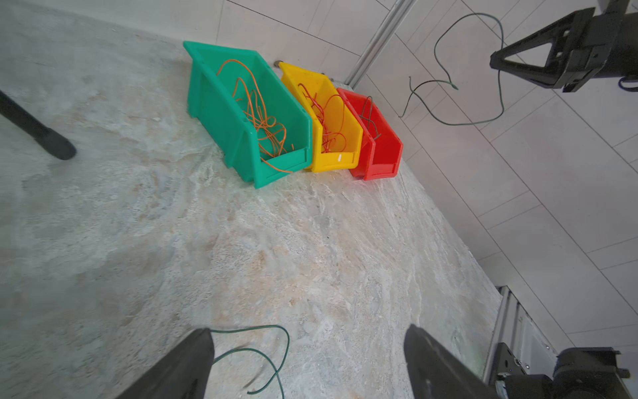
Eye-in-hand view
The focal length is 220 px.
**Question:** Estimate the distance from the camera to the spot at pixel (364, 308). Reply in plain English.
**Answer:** The depth is 312 mm.

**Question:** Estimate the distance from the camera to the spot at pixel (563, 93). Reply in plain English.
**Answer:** The depth is 452 mm.

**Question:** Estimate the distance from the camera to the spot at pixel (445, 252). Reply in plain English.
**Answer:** The depth is 508 mm.

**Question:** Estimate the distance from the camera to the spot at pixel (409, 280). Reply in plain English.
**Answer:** The depth is 395 mm.

